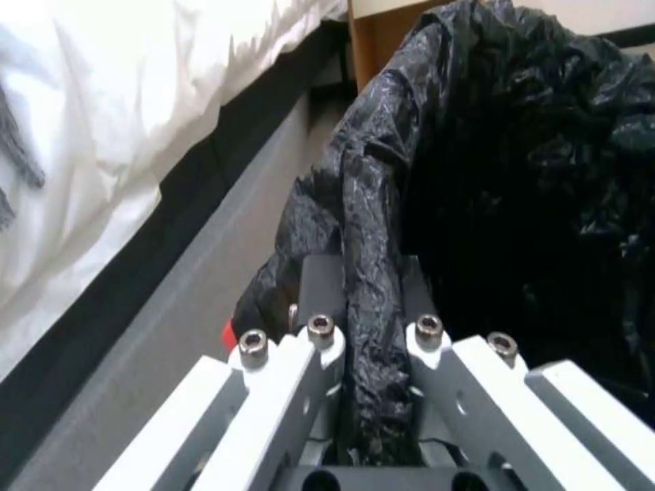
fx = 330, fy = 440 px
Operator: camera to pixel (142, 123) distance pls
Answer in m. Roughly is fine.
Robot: Pixel (142, 123) sits about 0.37 meters away.
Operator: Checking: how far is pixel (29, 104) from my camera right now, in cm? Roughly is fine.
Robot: Somewhere near 27 centimeters.
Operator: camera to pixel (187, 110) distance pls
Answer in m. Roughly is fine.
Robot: It's about 0.43 meters away.
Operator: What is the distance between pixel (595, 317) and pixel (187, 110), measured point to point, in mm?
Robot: I'd say 446 millimeters.
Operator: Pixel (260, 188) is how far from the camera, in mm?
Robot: Approximately 656 millimeters.
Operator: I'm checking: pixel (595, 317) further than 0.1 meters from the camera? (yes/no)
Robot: yes
